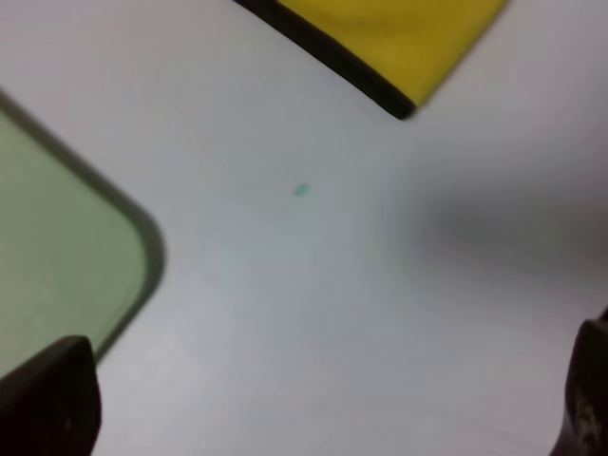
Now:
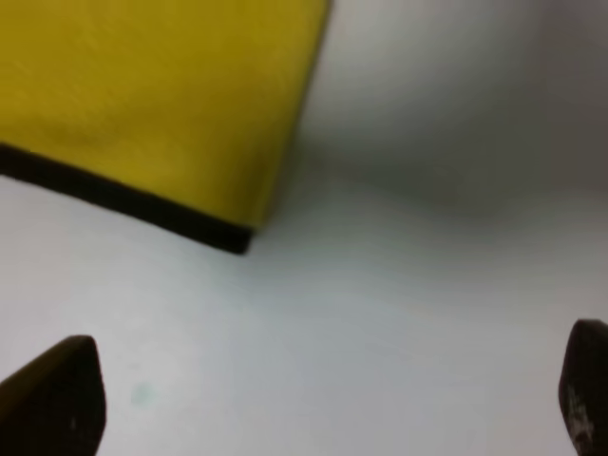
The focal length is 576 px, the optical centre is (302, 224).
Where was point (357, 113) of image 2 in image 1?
[494, 38]
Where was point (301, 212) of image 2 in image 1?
[436, 91]
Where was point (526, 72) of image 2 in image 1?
out of view
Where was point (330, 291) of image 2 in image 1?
[438, 148]
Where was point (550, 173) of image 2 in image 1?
out of view
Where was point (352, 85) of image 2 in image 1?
[497, 19]
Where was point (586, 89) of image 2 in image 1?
out of view
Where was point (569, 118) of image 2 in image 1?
out of view
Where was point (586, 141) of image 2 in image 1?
out of view
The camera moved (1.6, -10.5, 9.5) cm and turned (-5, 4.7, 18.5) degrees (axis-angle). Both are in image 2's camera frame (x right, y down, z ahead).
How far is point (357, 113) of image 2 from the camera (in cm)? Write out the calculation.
In image 1: (494, 38)
Lens distortion: small
With the camera's turn undone = (494, 38) rotated by (5, -4.7, -18.5) degrees = (372, -60)
Parallax in y = -60 - 113 = -173 px
Pixels from centre = -60 - 224 = -284 px
Depth = (focal length * move down - pixels from centre * move ahead) / parallax = (576 * (-10.5) - (-284) * 9.5) / (-173) = (-6048 - (-2698)) / (-173) = -3350 / (-173) = 19.4 cm
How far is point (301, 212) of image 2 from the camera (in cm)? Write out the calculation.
In image 1: (436, 91)
Lens distortion: small
With the camera's turn undone = (436, 91) rotated by (5, -4.7, -18.5) degrees = (333, 11)
Parallax in y = 11 - 212 = -201 px
Pixels from centre = 11 - 224 = -213 px
Depth = (focal length * move down - pixels from centre * move ahead) / parallax = (576 * (-10.5) - (-213) * 9.5) / (-201) = (-6048 - (-2023.5)) / (-201) = -4024.5 / (-201) = 20.0 cm
